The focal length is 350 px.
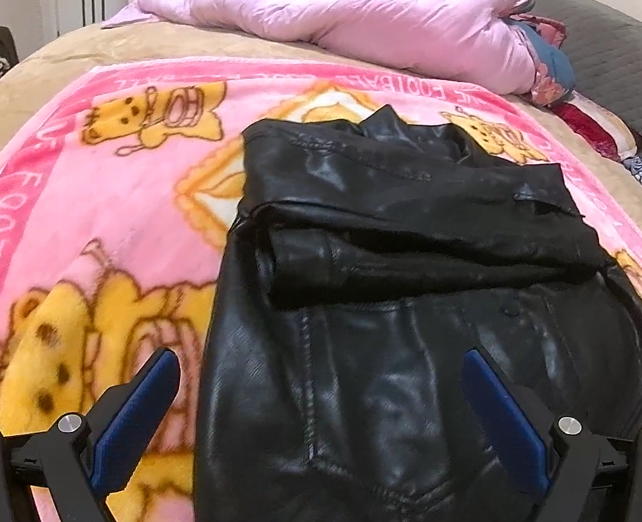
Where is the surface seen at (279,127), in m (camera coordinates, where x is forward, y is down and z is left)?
(0.366, -0.149, 0.046)

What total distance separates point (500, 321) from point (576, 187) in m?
0.458

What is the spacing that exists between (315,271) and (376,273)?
47 millimetres

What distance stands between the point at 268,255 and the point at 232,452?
15.9cm

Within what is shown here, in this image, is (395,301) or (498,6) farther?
(498,6)

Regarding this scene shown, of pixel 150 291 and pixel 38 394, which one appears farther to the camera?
pixel 150 291

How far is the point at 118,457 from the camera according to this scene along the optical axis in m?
0.065

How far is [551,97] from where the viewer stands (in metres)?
0.946

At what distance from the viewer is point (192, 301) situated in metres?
0.241

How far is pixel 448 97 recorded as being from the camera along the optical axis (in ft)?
2.186

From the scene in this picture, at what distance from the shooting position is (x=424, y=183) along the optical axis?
340 millimetres

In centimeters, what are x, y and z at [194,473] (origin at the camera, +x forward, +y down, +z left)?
(14.6, 11.0, 6.5)

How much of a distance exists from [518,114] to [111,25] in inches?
61.63

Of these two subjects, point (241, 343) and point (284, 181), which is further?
point (284, 181)

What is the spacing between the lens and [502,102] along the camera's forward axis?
75.2 centimetres

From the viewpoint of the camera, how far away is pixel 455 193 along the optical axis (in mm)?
326

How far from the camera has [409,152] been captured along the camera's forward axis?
378mm

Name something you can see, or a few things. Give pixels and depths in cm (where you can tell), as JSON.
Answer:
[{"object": "pink blanket", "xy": [38, 247], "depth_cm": 23.6}, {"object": "black leather jacket", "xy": [375, 349], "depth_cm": 22.4}, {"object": "bed", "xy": [38, 67]}]
